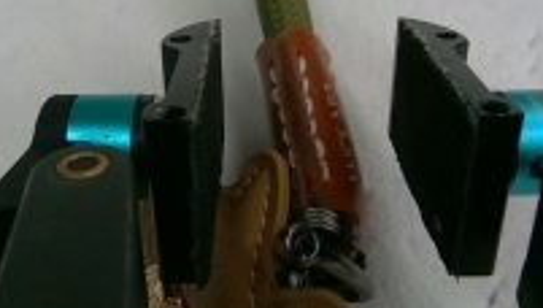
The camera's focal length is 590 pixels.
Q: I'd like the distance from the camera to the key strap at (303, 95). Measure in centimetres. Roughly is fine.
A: 9 cm
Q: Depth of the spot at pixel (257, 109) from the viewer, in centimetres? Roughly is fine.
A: 12 cm
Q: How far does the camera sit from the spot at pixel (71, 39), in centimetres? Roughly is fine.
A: 13 cm
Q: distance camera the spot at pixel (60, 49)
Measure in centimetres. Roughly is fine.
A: 12 cm
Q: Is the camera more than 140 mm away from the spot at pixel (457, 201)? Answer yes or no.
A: no
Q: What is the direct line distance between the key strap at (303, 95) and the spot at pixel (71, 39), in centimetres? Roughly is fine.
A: 6 cm
